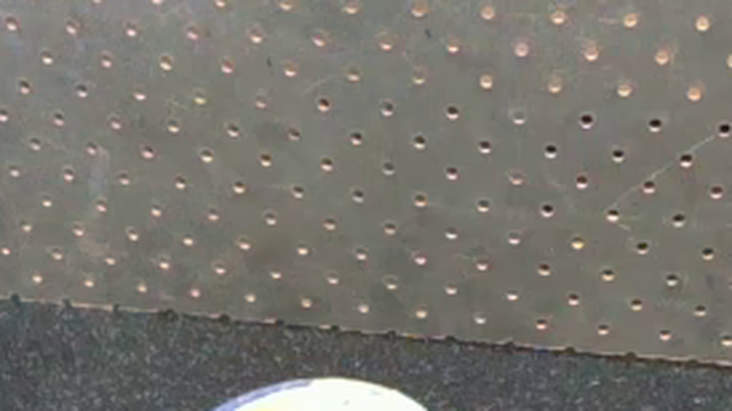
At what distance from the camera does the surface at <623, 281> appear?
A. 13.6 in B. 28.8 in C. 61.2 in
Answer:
A
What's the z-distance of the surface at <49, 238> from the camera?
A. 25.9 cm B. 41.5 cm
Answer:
B
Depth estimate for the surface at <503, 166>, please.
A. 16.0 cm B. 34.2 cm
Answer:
B
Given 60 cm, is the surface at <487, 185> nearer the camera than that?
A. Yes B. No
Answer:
A
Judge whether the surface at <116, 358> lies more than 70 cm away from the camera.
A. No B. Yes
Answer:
A
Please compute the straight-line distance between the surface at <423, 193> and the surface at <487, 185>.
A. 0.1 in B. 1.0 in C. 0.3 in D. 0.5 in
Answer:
B
